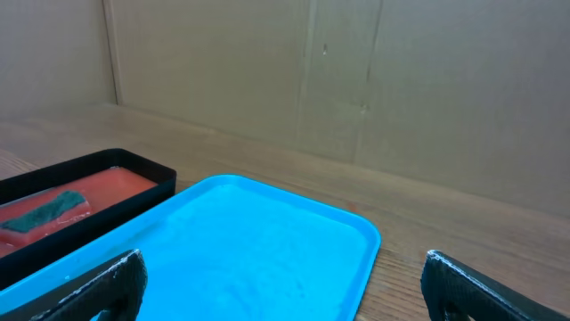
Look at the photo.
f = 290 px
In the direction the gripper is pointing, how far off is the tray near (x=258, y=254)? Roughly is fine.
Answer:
202 mm along the approach axis.
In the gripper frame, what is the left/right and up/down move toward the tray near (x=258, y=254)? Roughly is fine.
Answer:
It's 30 mm left and 182 mm down.
